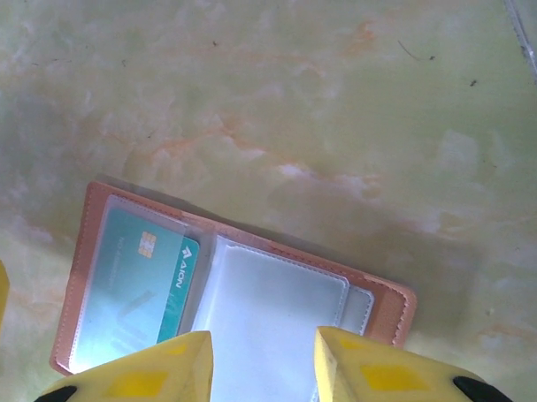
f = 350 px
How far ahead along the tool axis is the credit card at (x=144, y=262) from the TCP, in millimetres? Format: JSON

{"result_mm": 69}

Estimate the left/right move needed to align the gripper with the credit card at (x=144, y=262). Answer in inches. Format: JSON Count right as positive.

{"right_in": -2.2}

